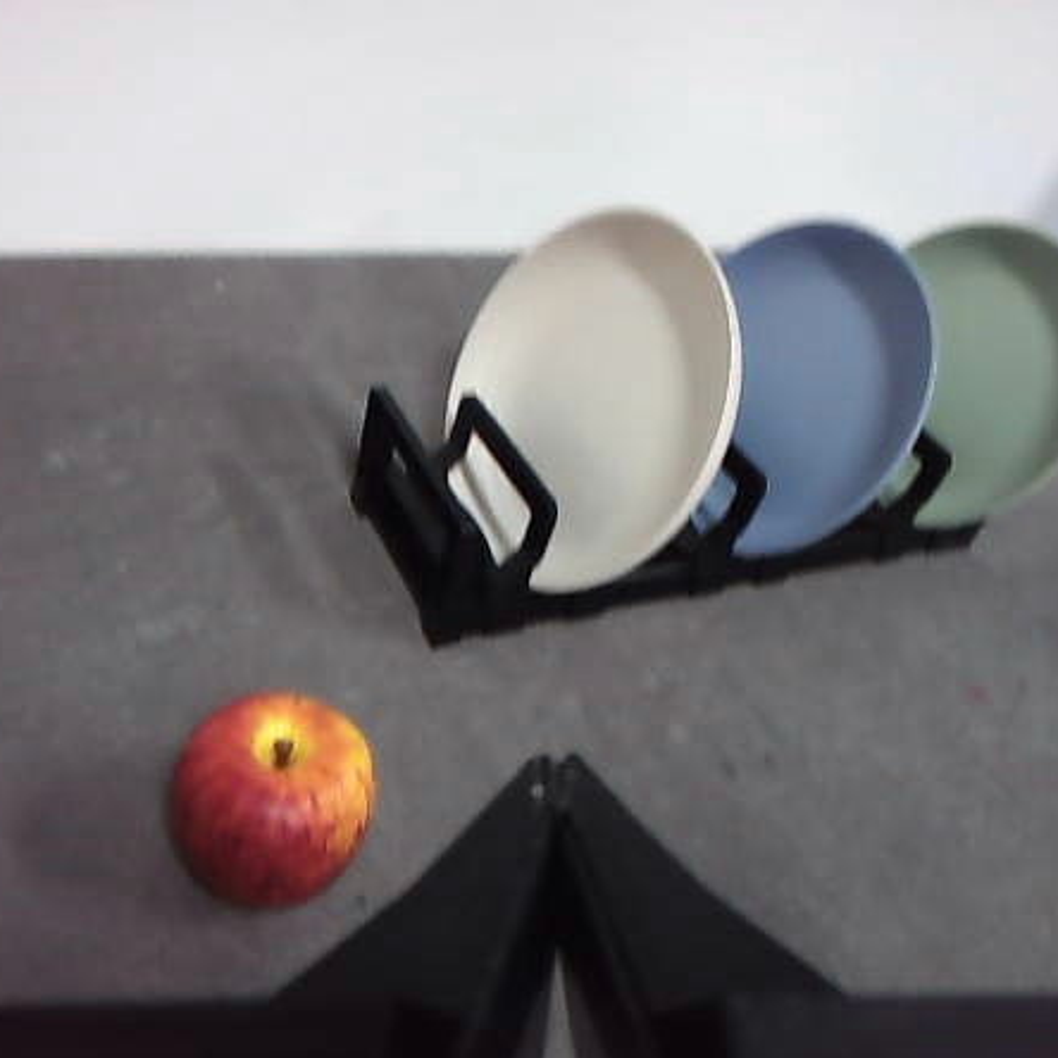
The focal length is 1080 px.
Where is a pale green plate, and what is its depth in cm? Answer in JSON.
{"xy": [1021, 315], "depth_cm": 67.6}
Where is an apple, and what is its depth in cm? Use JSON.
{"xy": [275, 792], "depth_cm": 37.9}
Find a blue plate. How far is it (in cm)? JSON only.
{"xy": [835, 315], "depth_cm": 62.1}
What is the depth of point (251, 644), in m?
0.511
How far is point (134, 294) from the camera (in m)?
0.713
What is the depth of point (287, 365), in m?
0.693
